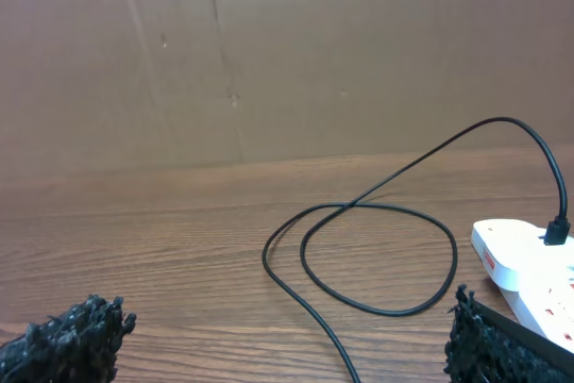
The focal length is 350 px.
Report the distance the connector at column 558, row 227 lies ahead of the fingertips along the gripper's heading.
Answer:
Approx. 163 mm.
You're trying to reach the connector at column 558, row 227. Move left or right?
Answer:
Right.
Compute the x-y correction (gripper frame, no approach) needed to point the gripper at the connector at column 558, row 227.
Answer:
Right 212 mm, down 68 mm.
